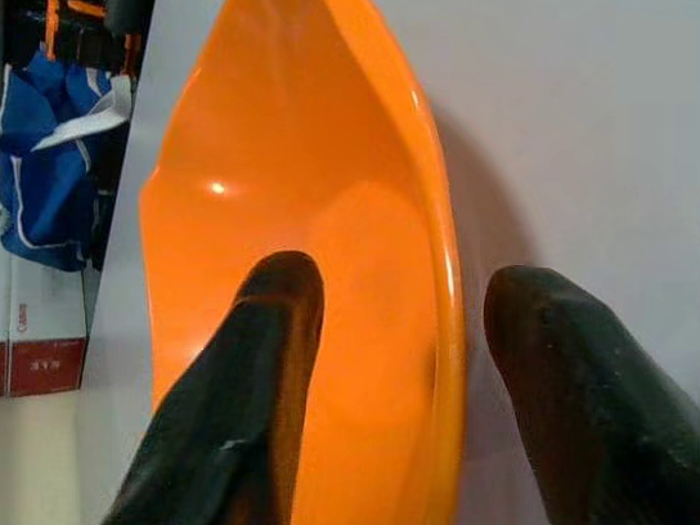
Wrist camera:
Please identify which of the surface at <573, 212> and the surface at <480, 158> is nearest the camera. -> surface at <573, 212>
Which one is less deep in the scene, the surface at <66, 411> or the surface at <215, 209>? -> surface at <215, 209>
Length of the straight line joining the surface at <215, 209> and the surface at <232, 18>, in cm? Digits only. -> 9.0
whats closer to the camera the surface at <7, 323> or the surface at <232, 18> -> surface at <232, 18>
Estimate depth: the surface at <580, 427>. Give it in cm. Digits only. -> 6.5
